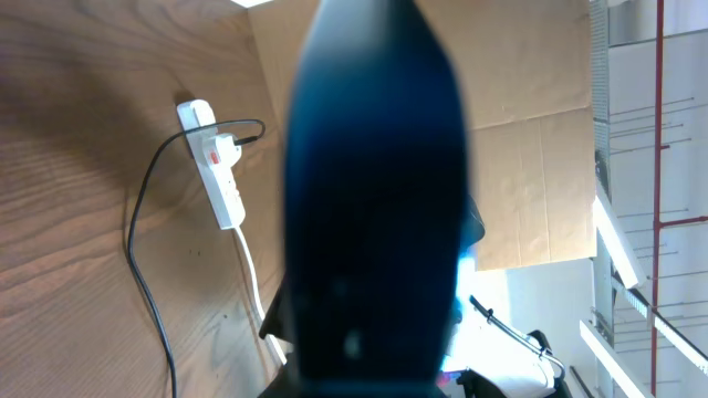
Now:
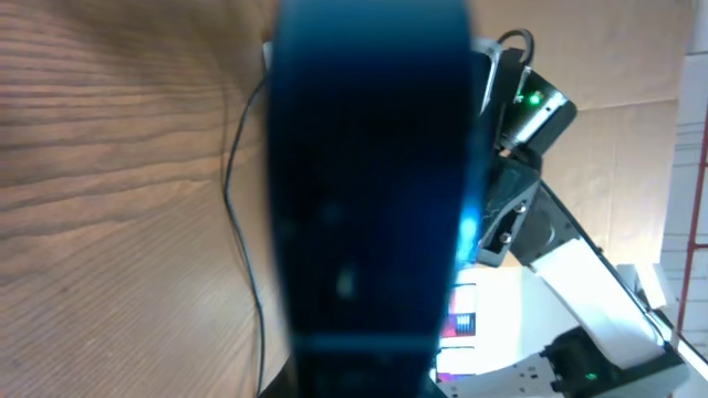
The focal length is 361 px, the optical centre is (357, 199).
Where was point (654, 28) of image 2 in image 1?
[559, 44]
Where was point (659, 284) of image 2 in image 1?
[630, 264]
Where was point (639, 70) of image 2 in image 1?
[553, 83]
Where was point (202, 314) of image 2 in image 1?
[114, 376]
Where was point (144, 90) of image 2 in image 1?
[29, 191]
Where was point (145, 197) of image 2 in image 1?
[37, 287]
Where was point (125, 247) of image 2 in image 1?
[14, 338]
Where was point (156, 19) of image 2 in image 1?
[40, 122]
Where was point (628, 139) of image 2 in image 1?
[553, 146]
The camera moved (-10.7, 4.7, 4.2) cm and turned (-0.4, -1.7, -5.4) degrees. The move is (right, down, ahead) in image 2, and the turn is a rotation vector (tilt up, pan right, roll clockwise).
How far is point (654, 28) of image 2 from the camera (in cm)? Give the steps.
In image 1: (559, 44)
Lens distortion: small
Corrected for the turn = (559, 44) rotated by (0.4, 1.7, 5.4) degrees = (588, 59)
Shift in x = 588 − 654 = -66 px
Pixels from centre = 588 − 357 = 231 px
Depth = (focal length × move right − pixels from centre × move ahead) / shift = (361 × (-10.7) − 231 × 4.2) / (-66) = (-3862.7 − 970.2) / (-66) = -4832.9 / (-66) = 73.2 cm
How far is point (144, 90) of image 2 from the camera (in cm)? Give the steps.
In image 1: (29, 191)
Lens distortion: small
Corrected for the turn = (29, 191) rotated by (0.4, 1.7, 5.4) degrees = (50, 159)
Shift in x = 50 − 144 = -94 px
Pixels from centre = 50 − 357 = -307 px
Depth = (focal length × move right − pixels from centre × move ahead) / shift = (361 × (-10.7) − (-307) × 4.2) / (-94) = (-3862.7 − (-1289.4)) / (-94) = -2573.3 / (-94) = 27.4 cm
